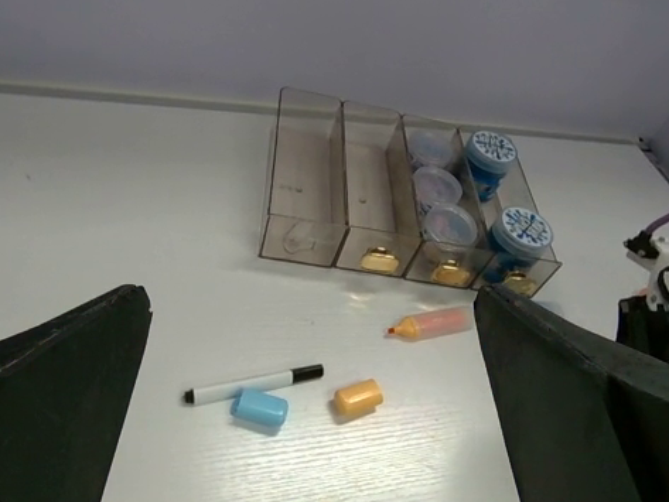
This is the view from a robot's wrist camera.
Looking at the image, is the blue eraser situated on the gripper's left or right? Left.
Checking alignment with the orange marker at <446, 321>: does the arm go left or right? Right.
The blue eraser: still ahead of the fingertips after they advance 220 millimeters in the direction they face? No.
After a 110 millimeters push forward along its pointing axis, is the end effector still shy of the orange marker at <446, 321>? Yes.
